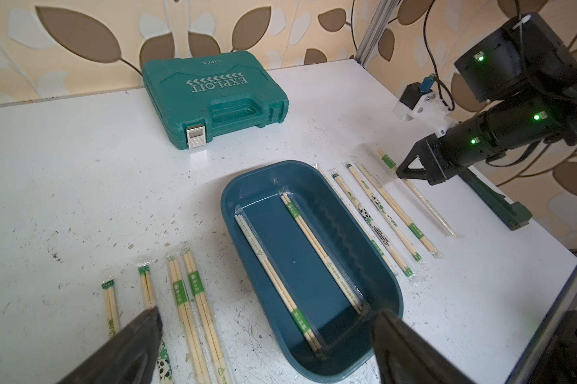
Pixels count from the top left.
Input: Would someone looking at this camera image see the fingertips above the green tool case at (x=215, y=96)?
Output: No.
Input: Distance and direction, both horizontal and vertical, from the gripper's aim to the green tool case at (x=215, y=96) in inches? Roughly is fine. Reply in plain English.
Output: 4 inches to the left and 2 inches up should do it.
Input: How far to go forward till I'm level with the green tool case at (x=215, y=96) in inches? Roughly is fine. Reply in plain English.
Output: 15 inches from the fingertips.
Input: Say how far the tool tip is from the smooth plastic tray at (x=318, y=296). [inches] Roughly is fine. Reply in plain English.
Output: Approximately 9 inches.
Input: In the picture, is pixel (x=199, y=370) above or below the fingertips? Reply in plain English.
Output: Pixel (x=199, y=370) appears below the fingertips in the picture.
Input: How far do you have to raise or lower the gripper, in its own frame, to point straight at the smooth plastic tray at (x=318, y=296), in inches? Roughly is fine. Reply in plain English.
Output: The TCP, moving up or down in the end effector's frame to center on the smooth plastic tray at (x=318, y=296), needs to go 7 inches down.
